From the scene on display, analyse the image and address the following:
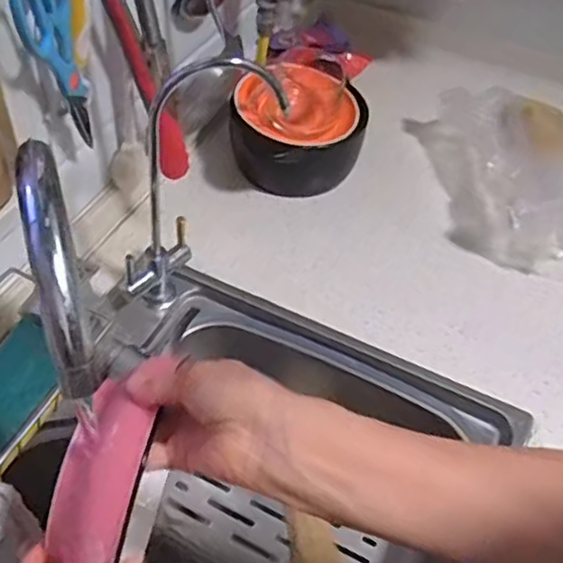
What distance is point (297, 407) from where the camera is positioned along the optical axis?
0.347 meters

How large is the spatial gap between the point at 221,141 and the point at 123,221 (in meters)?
0.169

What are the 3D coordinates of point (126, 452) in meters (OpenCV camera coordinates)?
(-0.095, 0.105, 0.395)

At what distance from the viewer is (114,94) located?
2.319 ft

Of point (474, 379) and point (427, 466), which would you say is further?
point (474, 379)

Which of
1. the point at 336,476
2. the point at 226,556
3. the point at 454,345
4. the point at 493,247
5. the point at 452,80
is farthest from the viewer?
the point at 452,80

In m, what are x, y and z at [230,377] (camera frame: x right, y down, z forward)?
(-0.029, 0.054, 0.361)

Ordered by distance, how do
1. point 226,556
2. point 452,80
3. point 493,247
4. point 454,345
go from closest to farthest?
1. point 226,556
2. point 454,345
3. point 493,247
4. point 452,80

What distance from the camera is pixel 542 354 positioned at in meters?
0.698

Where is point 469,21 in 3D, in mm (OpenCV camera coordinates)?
(324, -449, 1121)

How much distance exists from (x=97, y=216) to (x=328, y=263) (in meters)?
0.277

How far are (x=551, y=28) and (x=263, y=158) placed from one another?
56.7 centimetres

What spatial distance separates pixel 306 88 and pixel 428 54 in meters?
0.425

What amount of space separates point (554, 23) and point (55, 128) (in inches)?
32.11

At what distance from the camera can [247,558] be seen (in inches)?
24.63

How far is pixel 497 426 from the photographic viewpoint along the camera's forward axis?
639 mm

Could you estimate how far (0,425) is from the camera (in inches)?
18.55

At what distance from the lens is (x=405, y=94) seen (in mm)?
1011

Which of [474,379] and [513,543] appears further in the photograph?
[474,379]

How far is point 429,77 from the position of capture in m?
1.068

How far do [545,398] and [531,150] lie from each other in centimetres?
33.3

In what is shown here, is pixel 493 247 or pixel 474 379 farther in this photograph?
pixel 493 247

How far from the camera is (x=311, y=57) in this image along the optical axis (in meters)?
0.871
